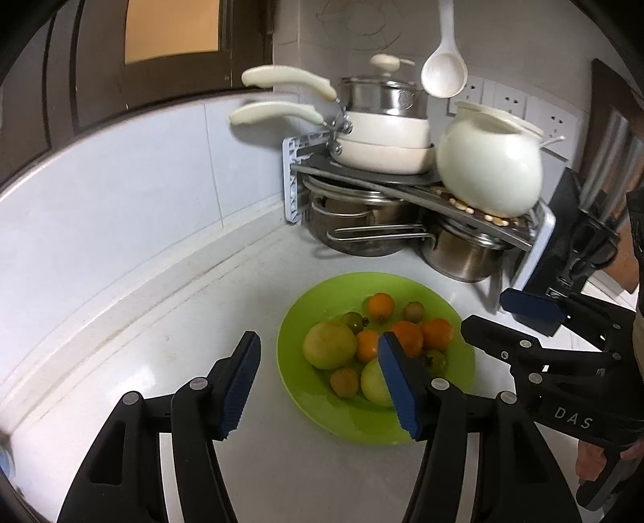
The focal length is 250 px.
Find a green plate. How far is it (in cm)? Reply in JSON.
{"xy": [356, 420], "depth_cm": 19.0}
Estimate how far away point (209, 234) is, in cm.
35.4
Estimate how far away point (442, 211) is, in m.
0.269
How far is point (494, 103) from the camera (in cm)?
27.7
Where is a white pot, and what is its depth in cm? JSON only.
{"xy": [488, 157], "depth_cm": 20.1}
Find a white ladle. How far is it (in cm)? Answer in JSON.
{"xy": [434, 80], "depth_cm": 24.6}
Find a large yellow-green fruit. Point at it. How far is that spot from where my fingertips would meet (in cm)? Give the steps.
Where the fingertips would meet: pixel (319, 337), depth ≈ 13.1 cm
Large yellow-green fruit: pixel (329, 345), depth ≈ 22.0 cm
Forward = object depth - fingertip depth = 22.0 - 13.1 = 8.9 cm
Right of the fingertips ≈ 1.0 cm
Down from the fingertips ≈ 3.2 cm
Distance = √(forward² + right² + down²) = √(8.9² + 1.0² + 3.2²) = 9.5 cm
